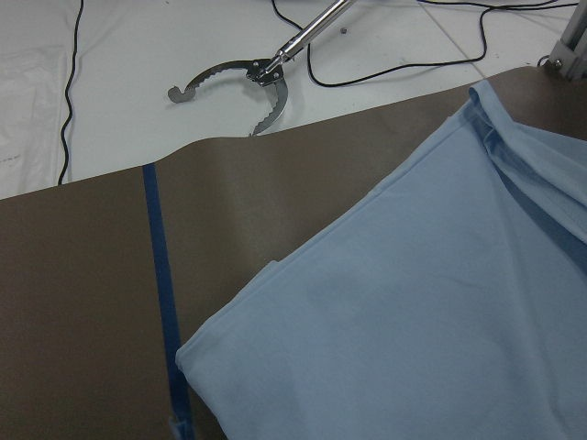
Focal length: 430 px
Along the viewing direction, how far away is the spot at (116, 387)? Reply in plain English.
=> The spot at (116, 387) sits about 25.2 centimeters away.
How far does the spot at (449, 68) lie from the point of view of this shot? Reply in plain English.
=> It's 56.0 centimeters away.
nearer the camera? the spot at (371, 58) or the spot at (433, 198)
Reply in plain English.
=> the spot at (433, 198)
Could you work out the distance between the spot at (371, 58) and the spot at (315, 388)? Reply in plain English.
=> It's about 47.4 centimeters.
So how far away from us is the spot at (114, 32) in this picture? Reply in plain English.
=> The camera is 64.9 centimeters from the spot at (114, 32).
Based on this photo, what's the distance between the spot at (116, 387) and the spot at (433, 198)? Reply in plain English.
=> They're about 24.7 centimeters apart.
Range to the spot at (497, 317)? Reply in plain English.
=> Roughly 26.4 centimeters.
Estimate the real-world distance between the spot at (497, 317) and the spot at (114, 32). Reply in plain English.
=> Just about 65.6 centimeters.
